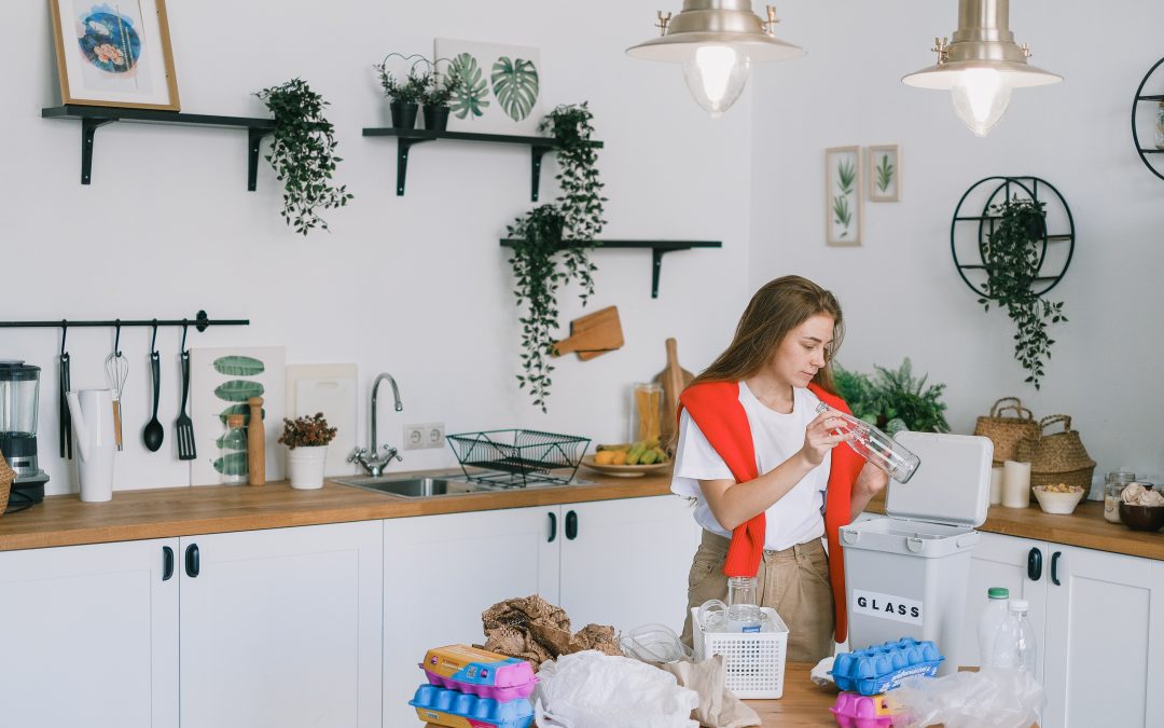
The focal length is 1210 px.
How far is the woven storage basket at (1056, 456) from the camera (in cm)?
378.9
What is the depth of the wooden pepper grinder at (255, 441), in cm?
390.0
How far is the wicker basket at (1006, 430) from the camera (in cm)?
393.6
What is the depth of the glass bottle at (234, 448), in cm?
393.6
